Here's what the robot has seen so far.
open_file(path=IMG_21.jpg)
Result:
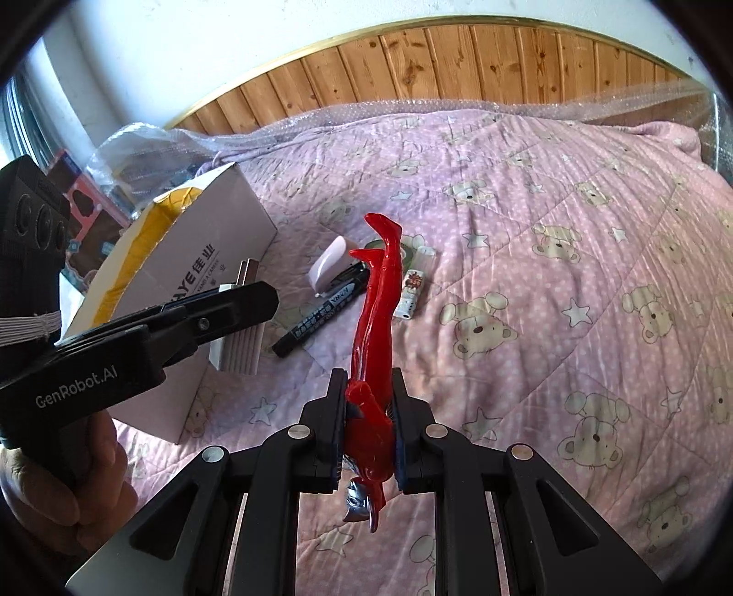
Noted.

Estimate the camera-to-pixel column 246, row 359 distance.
I'd say 12.8 cm.
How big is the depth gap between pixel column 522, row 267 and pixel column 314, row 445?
15.5 cm more distance.
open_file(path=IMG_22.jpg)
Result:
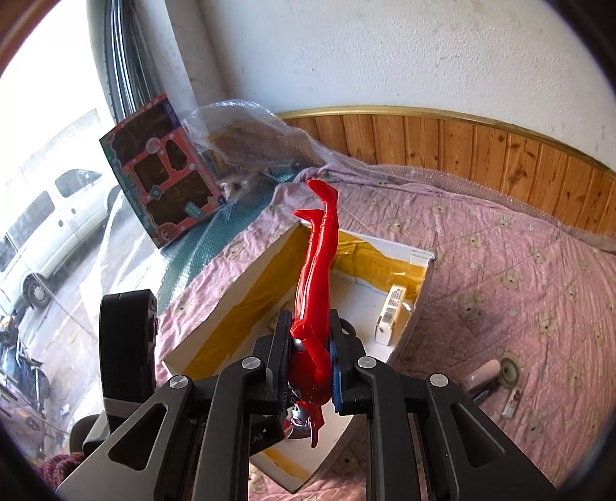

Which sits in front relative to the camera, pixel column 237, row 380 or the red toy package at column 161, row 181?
pixel column 237, row 380
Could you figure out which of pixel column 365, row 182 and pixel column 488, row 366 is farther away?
Pixel column 365, row 182, I'd say.
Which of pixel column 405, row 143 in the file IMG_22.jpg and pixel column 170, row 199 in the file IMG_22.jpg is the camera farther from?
Pixel column 170, row 199 in the file IMG_22.jpg lies farther out.
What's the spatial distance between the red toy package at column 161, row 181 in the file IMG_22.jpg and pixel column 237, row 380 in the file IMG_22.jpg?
Approximately 79.6 cm.
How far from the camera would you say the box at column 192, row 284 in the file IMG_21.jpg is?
It's about 25.1 cm away.
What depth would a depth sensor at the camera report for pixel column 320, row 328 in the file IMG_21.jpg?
Its depth is about 25.9 cm.
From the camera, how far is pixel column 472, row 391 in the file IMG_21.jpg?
18.5 cm, roughly.
